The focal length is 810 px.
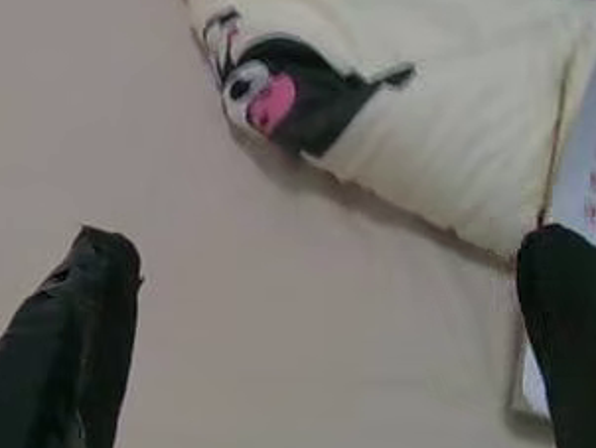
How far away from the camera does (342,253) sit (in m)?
0.484

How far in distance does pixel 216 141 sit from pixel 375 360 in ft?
0.679

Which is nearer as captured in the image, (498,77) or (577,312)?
(577,312)

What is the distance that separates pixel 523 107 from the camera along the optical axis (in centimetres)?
43.1

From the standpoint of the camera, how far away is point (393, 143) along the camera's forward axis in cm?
44.3

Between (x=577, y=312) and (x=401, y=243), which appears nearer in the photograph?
(x=577, y=312)

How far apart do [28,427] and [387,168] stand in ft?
1.294

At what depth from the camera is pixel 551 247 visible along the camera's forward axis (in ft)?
0.349

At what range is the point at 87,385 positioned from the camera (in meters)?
0.079

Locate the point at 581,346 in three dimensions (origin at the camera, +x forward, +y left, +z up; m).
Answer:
(0.093, -0.032, -0.014)

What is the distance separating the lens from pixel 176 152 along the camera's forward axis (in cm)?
55.9

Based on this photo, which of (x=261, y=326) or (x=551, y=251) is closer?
(x=551, y=251)

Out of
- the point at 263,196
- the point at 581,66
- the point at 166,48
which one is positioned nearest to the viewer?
the point at 581,66

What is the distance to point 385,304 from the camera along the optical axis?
0.456m

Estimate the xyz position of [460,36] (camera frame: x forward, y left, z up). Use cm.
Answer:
(51.4, -10.3, 12.0)

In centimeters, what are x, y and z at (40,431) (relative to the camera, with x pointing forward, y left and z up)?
(6.9, 2.2, -1.8)

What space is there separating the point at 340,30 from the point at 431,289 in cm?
18.4

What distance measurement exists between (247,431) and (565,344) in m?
0.337

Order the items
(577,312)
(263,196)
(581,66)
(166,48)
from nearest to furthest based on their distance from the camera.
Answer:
(577,312), (581,66), (263,196), (166,48)

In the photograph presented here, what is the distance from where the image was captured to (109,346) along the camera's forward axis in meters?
0.089

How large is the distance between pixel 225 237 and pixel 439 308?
13.8cm

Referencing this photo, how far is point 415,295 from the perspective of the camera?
1.503 feet

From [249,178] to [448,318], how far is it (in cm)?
16.5
